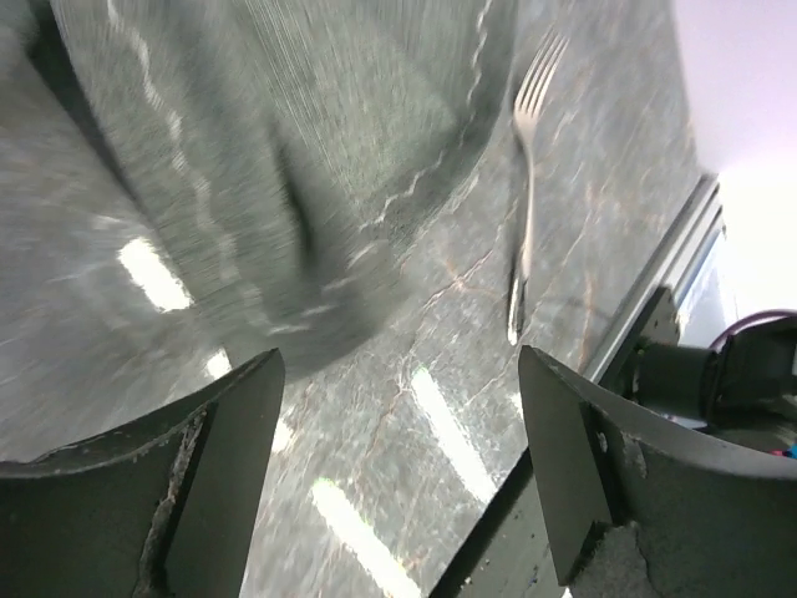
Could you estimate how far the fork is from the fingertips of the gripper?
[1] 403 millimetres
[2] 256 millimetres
[2]
